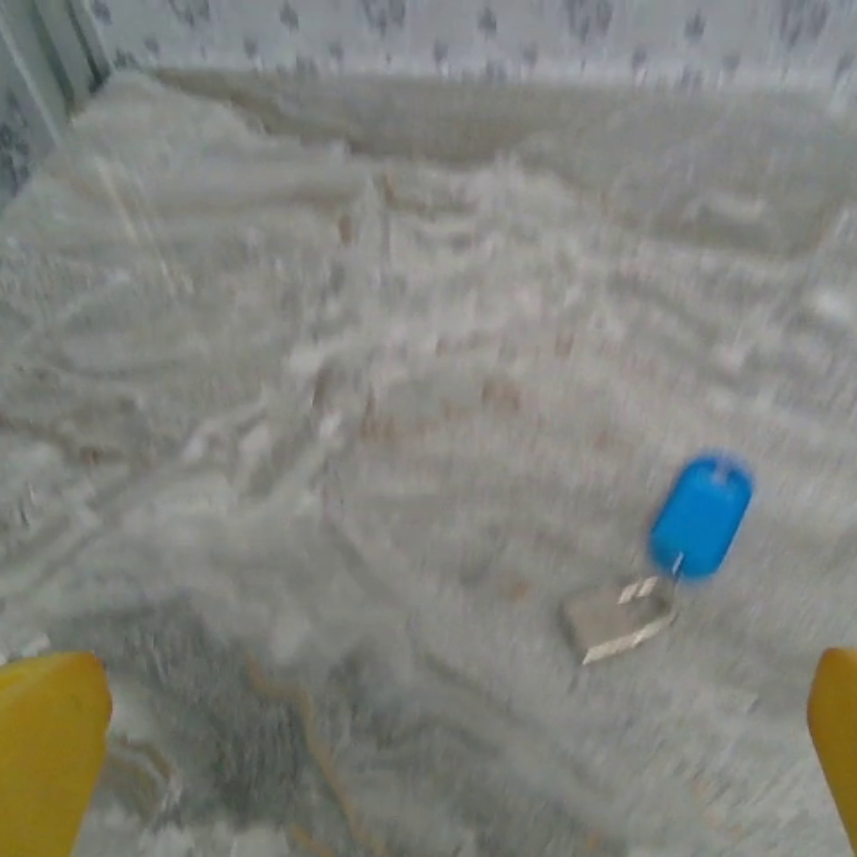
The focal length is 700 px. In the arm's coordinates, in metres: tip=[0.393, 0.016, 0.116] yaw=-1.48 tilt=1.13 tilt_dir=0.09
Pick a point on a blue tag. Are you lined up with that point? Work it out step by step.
Blue tag: at (700, 515)
Spot straight below the gripper: (458, 832)
Offset right in the picture ≈ 0.076 m
Offset up in the picture ≈ 0.085 m
Picture right, in the arm's axes = (cos(yaw), sin(yaw)) = (cos(-1.48), sin(-1.48)) = (0.091, -0.996)
Picture up, in the arm's axes = (-sin(yaw), cos(yaw)) = (0.996, 0.091)
Move = offset right × picture right + offset up × picture up = 0.076 × (0.091, -0.996) + 0.085 × (0.996, 0.091) = (0.092, -0.068) m
New position = tip + move = (0.393, 0.016) + (0.092, -0.068) = (0.485, -0.052) m
Length of the move = √(0.092² + (-0.068)²) = 0.114 m
Lined up (within 0.02 m)? 0.114 ≥ 0.02, so no
